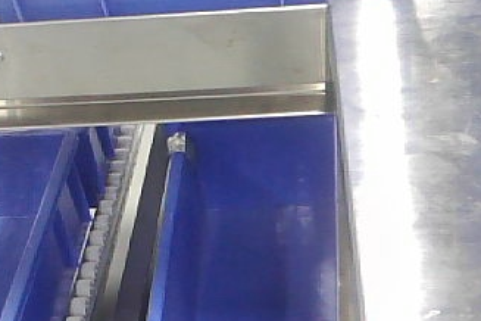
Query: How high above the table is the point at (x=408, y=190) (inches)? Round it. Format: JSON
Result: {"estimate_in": 0}
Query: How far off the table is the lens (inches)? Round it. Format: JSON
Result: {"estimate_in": 7}
